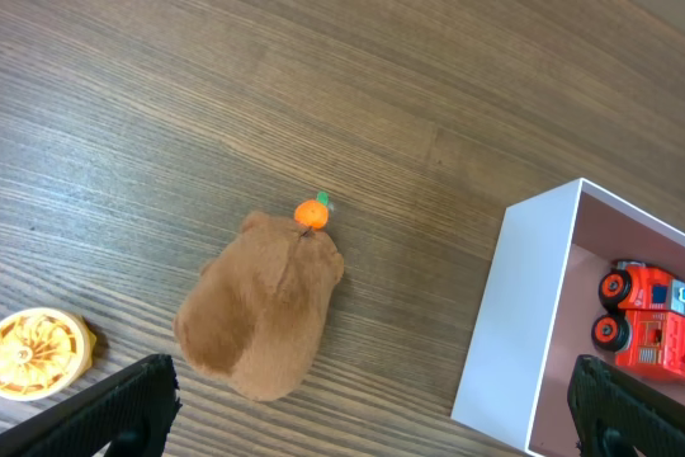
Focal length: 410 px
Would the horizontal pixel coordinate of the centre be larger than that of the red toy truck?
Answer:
no
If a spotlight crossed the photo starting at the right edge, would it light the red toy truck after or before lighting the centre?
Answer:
before
